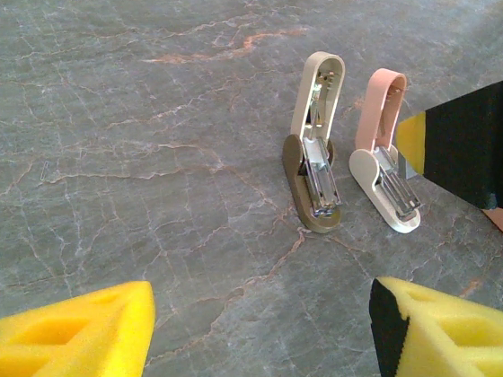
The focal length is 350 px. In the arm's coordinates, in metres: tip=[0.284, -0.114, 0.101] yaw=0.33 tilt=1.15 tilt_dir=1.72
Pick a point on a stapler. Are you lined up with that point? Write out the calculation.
Stapler: pixel (308, 156)
Spot straight below the gripper: (193, 357)
Offset right in the image ≈ 0.059 m
Offset up in the image ≈ 0.117 m
Image right, in the arm's axes = (cos(yaw), sin(yaw)) = (cos(0.33), sin(0.33)) = (0.946, 0.324)
Image up, in the arm's axes = (-sin(yaw), cos(yaw)) = (-0.324, 0.946)
Move = offset right × image right + offset up × image up = 0.059 × (0.946, 0.324) + 0.117 × (-0.324, 0.946) = (0.018, 0.130) m
Goal = tip + move = (0.284, -0.114) + (0.018, 0.130) = (0.302, 0.016) m
Length of the move = √(0.018² + 0.130²) = 0.131 m
Lined up (within 0.02 m)? 0.131 ≥ 0.02, so no
